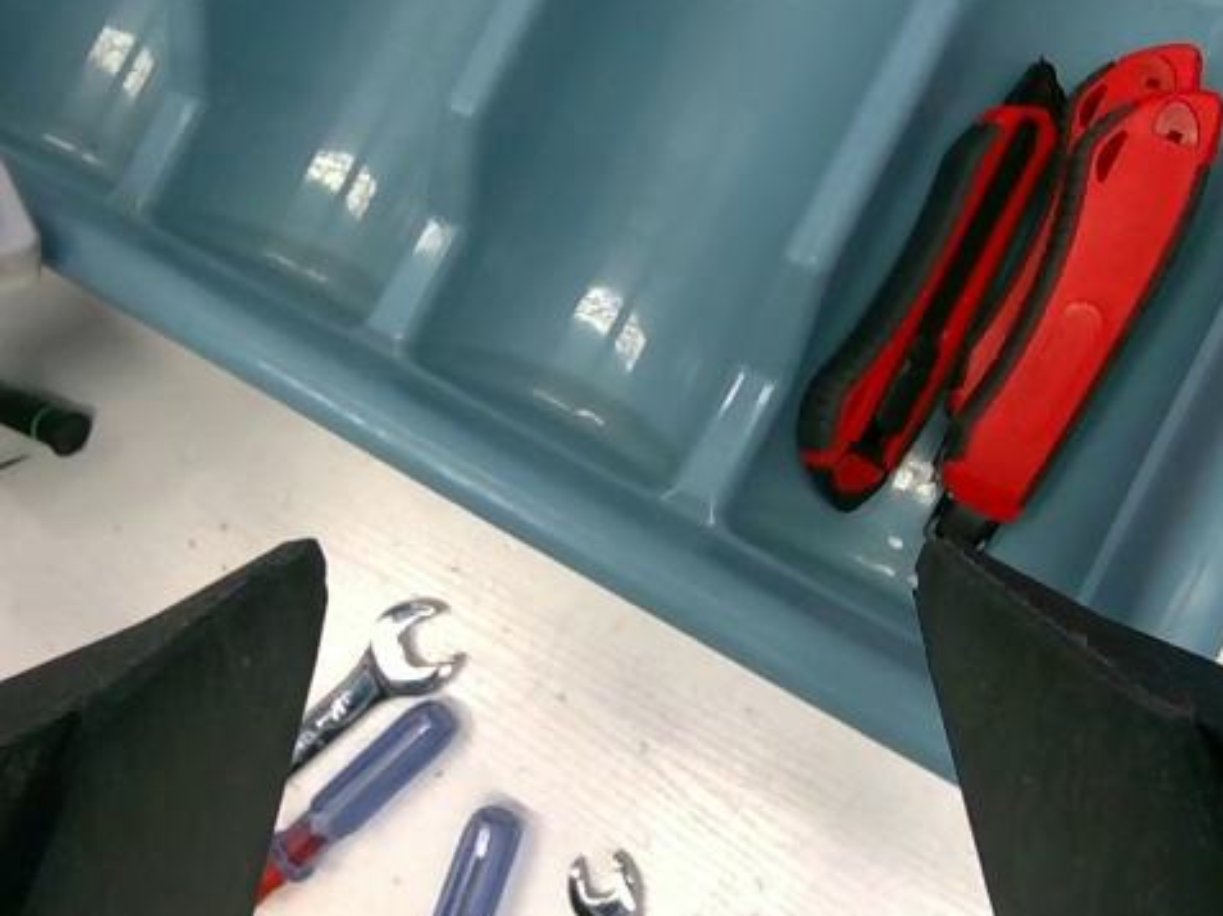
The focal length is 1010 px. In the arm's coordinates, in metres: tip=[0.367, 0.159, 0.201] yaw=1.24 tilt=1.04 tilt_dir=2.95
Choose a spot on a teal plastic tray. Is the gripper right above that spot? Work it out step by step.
Teal plastic tray: at (565, 491)
Going straight down, the gripper lands at: (724, 576)
Gap right in the picture ≈ -0.045 m
Gap up in the picture ≈ 0.024 m
Picture right, in the arm's axes = (cos(yaw), sin(yaw)) = (cos(1.24), sin(1.24)) = (0.325, 0.946)
Picture up, in the arm's axes = (-sin(yaw), cos(yaw)) = (-0.946, 0.325)
Move = gap right * picture right + gap up * picture up = -0.045 * (0.325, 0.946) + 0.024 * (-0.946, 0.325) = (-0.037, -0.035) m
New position = tip + move = (0.367, 0.159) + (-0.037, -0.035) = (0.330, 0.124) m
Length of the move = sqrt((-0.037)^2 + (-0.035)^2) = 0.051 m
Lined up (within 0.02 m)? 0.051 >= 0.02, so no
